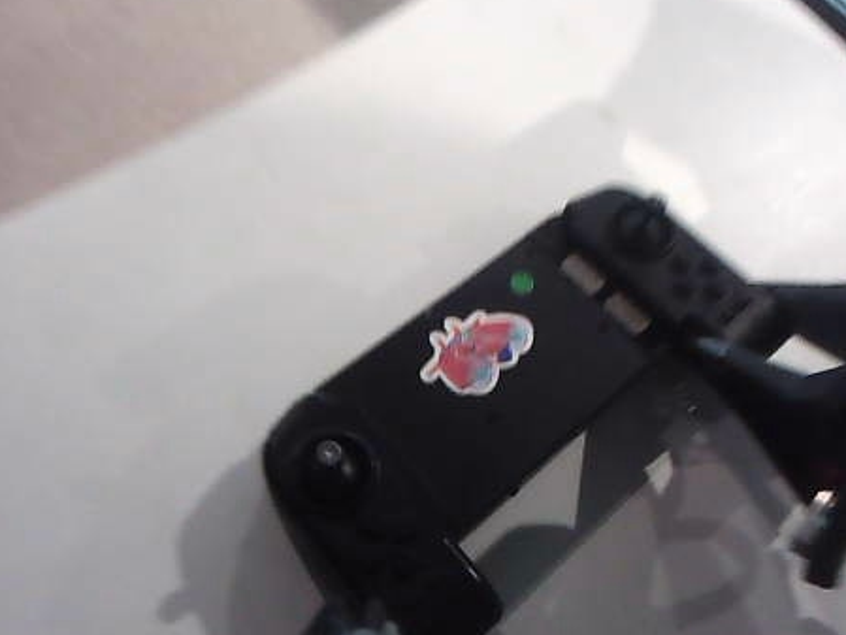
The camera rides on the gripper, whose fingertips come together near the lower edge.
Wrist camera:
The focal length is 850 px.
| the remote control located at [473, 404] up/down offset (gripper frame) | down: 4.9 inches |
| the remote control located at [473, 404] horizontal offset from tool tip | right: 0.9 inches |
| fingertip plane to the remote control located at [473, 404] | 8.2 inches |
